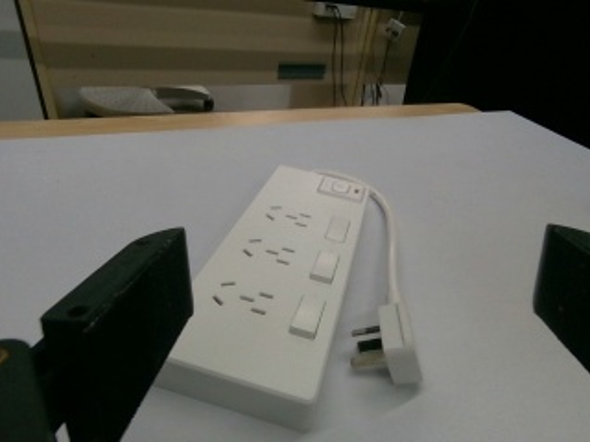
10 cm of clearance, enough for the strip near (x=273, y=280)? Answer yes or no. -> yes
